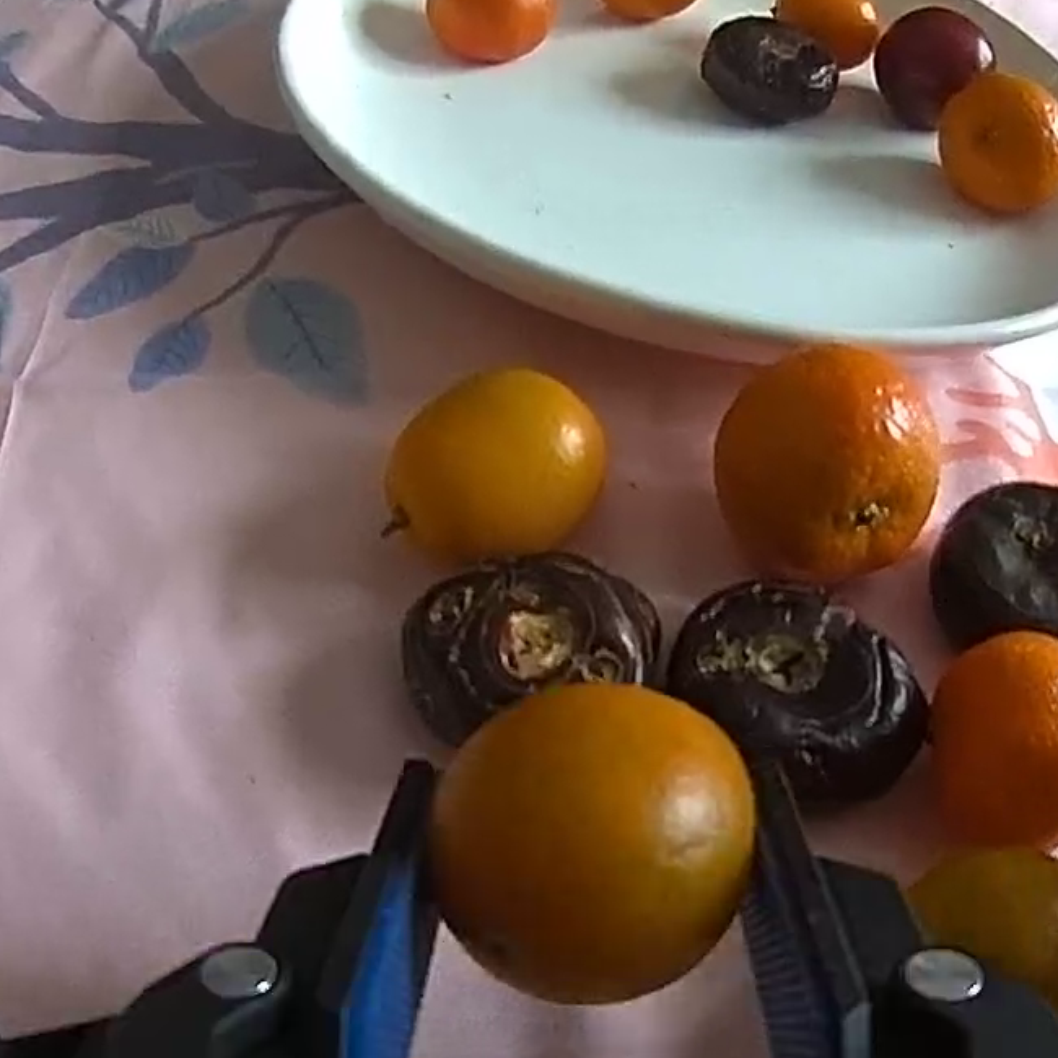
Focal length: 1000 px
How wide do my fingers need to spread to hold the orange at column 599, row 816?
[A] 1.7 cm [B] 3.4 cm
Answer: B
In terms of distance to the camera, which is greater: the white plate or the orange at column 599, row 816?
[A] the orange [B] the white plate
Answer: B
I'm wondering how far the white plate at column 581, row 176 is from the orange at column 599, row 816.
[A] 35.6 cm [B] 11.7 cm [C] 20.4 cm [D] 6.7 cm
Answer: C
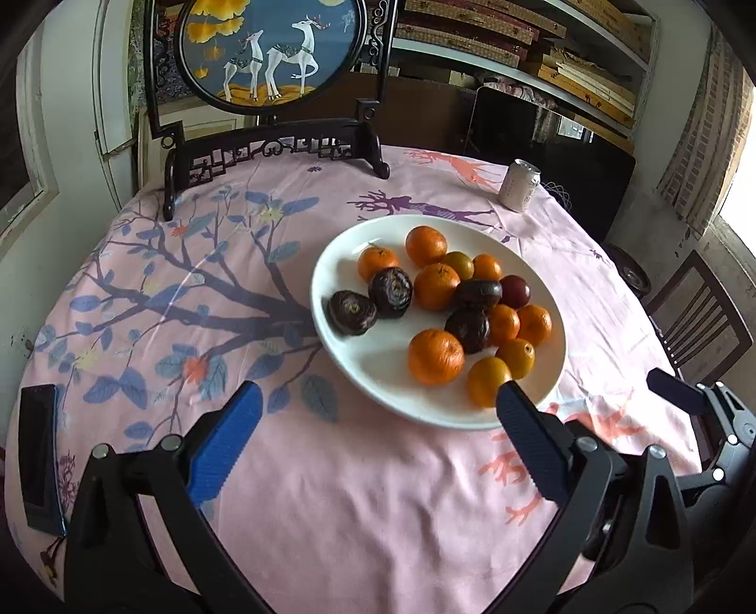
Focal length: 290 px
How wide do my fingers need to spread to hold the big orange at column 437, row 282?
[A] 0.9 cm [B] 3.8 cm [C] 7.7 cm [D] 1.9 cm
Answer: B
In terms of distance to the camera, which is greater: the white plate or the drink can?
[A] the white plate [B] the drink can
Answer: B
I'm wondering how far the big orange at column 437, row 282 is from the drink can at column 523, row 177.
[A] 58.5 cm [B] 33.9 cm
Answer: B
